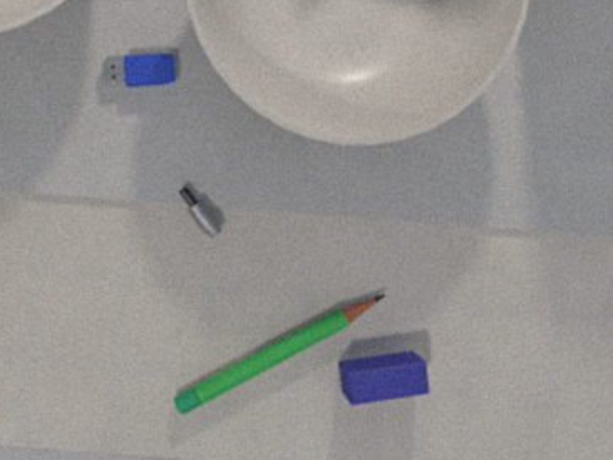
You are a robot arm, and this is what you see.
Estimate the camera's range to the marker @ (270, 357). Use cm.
about 44.0 cm
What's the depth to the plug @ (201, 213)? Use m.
about 0.424 m
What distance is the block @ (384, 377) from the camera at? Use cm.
about 43.6 cm
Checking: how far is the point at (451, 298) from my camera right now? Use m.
about 0.467 m
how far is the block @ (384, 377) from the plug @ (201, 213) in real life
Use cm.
about 13.3 cm
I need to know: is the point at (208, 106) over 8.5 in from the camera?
yes
